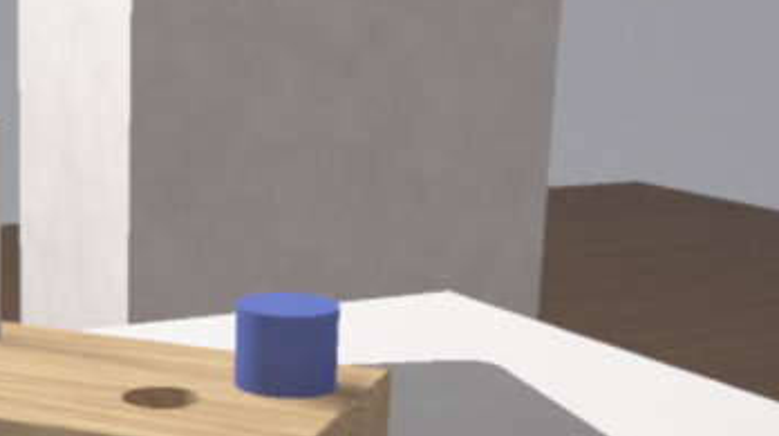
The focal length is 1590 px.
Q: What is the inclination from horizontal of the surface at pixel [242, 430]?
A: 0 deg
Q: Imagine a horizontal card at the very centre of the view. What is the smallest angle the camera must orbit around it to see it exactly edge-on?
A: 10 deg
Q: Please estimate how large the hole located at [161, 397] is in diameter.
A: 16 millimeters
